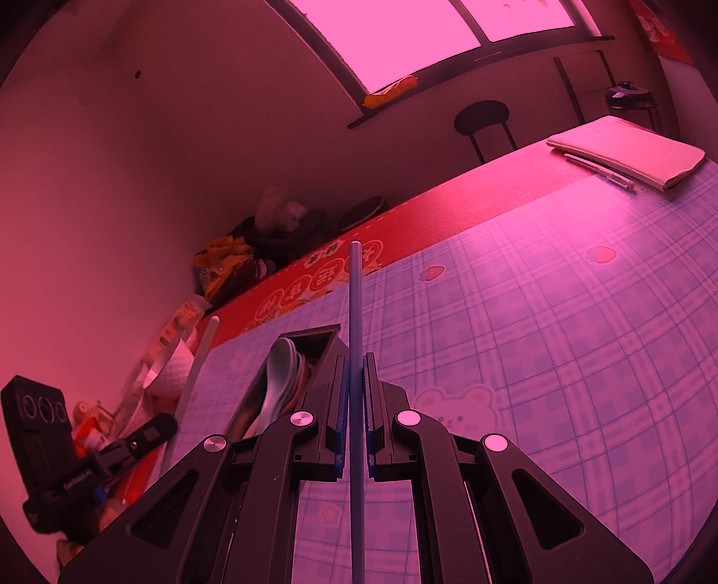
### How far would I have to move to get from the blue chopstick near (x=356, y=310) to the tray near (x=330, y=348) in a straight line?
Roughly 9.1 centimeters.

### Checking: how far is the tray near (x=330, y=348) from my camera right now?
That's 23.2 centimeters.

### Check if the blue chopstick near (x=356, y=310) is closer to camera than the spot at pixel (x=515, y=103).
yes

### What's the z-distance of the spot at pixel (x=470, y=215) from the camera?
Approximately 33.3 centimeters.

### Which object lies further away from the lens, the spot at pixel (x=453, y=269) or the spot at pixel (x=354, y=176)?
The farther one is the spot at pixel (x=354, y=176).

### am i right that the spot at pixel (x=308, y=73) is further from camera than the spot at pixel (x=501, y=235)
yes

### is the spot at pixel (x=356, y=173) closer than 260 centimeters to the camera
yes

